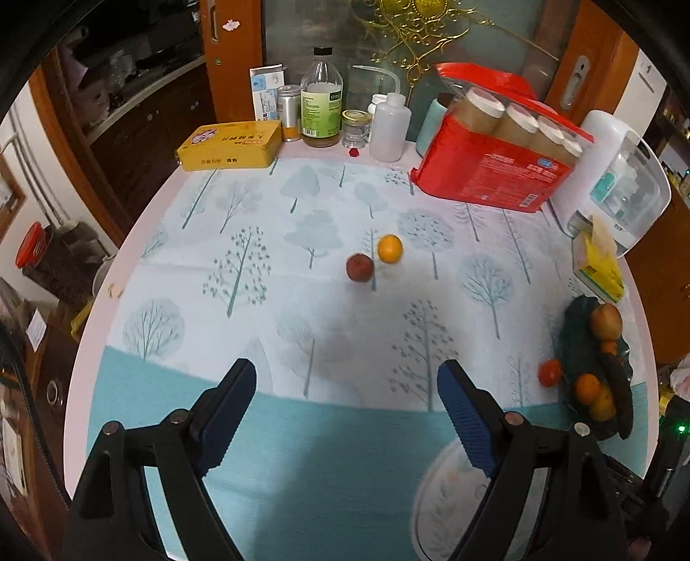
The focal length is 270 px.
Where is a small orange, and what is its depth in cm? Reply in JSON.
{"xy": [389, 248], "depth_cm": 31.0}
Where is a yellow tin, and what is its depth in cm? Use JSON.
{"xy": [229, 145], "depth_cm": 36.9}
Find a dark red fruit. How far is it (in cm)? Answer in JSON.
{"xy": [359, 268], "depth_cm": 29.3}
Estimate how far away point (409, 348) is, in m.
0.28
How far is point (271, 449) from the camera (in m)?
0.22
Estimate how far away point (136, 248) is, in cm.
31.4
